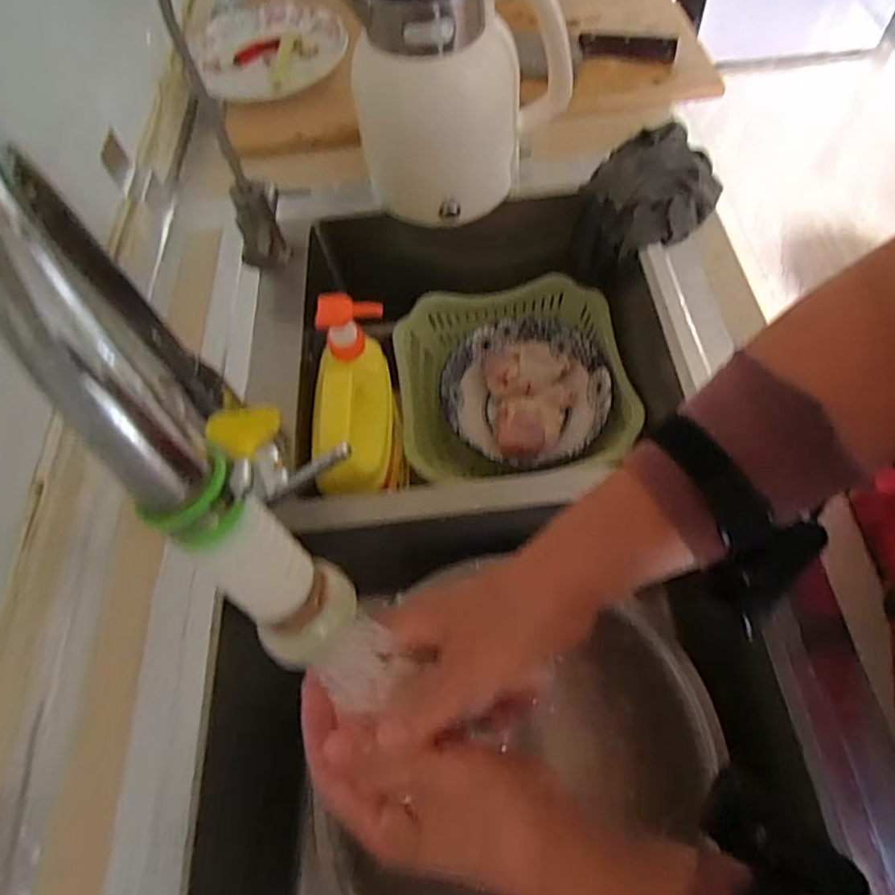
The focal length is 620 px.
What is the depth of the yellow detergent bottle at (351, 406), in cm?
54.7
